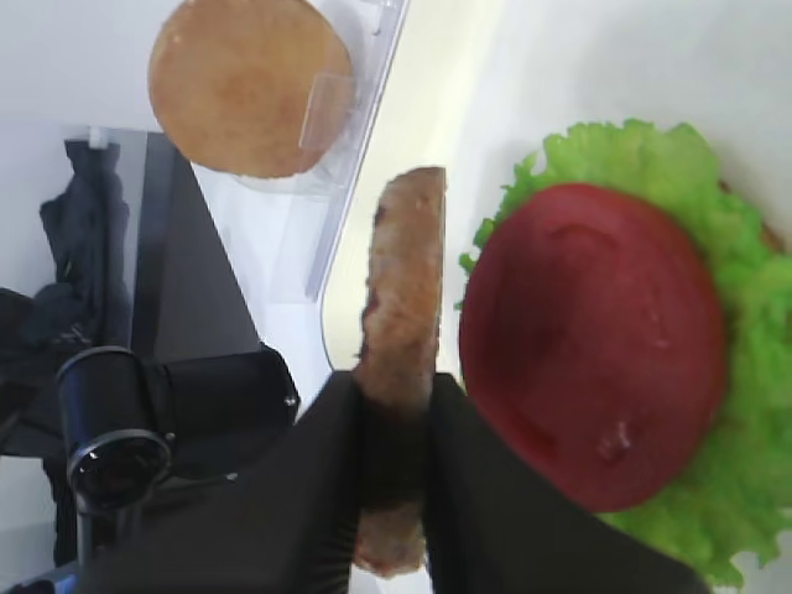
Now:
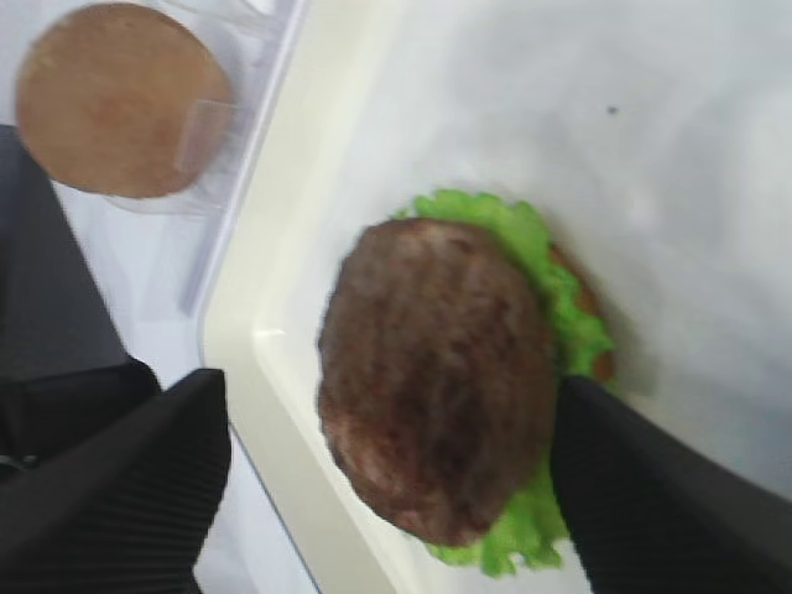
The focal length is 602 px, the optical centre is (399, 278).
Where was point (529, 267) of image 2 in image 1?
[692, 205]
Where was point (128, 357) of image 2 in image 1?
[261, 344]
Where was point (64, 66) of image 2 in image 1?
[193, 43]
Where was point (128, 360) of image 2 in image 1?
[262, 348]
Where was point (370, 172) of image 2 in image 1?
[494, 128]
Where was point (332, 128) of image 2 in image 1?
[453, 85]
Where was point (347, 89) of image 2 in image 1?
[469, 39]
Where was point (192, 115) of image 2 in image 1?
[313, 89]
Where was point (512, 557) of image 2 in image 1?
hidden
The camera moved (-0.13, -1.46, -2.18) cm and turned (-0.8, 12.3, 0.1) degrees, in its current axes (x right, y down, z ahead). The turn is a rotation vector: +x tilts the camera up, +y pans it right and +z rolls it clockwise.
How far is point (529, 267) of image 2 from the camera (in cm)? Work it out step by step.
Match in image 1: (692, 205)
Lens distortion: small
Without the rotation = (692, 205) rotated by (0.8, -12.3, -0.1) degrees = (545, 202)
Shift in y = 202 - 267 = -65 px
Pixels from centre = 202 - 278 = -76 px
Depth = (focal length * move down - pixels from centre * move ahead) / shift = (602 * (-1.46) - (-76) * (-2.18)) / (-65) = (-878.92 - 165.68) / (-65) = -1044.6 / (-65) = 16.1 cm
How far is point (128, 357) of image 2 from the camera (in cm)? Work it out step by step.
Match in image 1: (261, 344)
Lens distortion: small
Without the rotation = (261, 344) rotated by (0.8, -12.3, -0.1) degrees = (116, 341)
Shift in y = 341 - 357 = -16 px
Pixels from centre = 341 - 278 = 63 px
Depth = (focal length * move down - pixels from centre * move ahead) / shift = (602 * (-1.46) - 63 * (-2.18)) / (-16) = (-878.92 - (-137.34)) / (-16) = -741.58 / (-16) = 46.3 cm
